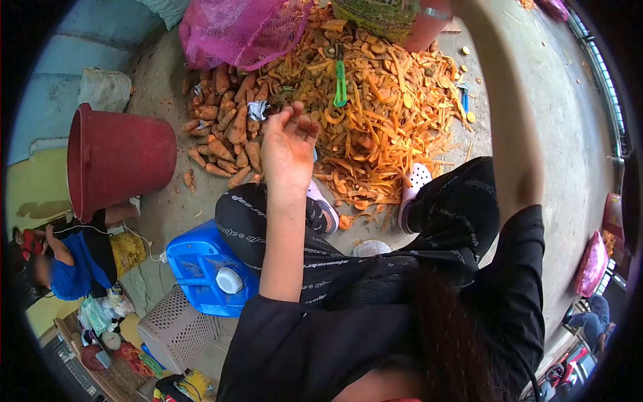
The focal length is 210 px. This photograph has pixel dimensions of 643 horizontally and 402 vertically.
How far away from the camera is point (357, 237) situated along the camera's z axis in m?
0.739

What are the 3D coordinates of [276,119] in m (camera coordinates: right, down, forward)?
(-0.060, -0.105, 0.244)

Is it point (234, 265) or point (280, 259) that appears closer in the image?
point (280, 259)

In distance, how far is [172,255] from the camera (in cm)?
47.2

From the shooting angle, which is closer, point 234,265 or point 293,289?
point 293,289

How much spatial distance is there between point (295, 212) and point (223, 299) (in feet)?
1.362

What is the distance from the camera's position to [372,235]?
73.3 centimetres

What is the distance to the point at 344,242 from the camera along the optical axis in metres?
0.744

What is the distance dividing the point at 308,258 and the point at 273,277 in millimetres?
91

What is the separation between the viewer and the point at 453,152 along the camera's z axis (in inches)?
24.50

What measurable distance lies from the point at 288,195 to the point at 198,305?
545 mm

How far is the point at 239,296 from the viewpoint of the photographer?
1.583 feet

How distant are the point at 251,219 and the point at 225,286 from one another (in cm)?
27.0

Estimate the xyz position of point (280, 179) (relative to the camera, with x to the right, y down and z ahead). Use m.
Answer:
(-0.050, -0.027, 0.240)

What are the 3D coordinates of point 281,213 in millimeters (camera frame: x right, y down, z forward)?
(-52, 15, 258)

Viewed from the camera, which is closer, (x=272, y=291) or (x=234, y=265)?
(x=272, y=291)

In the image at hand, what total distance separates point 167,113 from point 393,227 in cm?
119.0

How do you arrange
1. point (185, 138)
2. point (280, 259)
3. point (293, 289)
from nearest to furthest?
point (280, 259) < point (293, 289) < point (185, 138)

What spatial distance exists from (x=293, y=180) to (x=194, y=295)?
1.838 ft

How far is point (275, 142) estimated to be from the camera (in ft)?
0.765

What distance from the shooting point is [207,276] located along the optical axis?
0.469m

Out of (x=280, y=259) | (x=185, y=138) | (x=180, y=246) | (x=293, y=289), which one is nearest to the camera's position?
(x=280, y=259)

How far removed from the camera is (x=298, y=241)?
0.291 metres
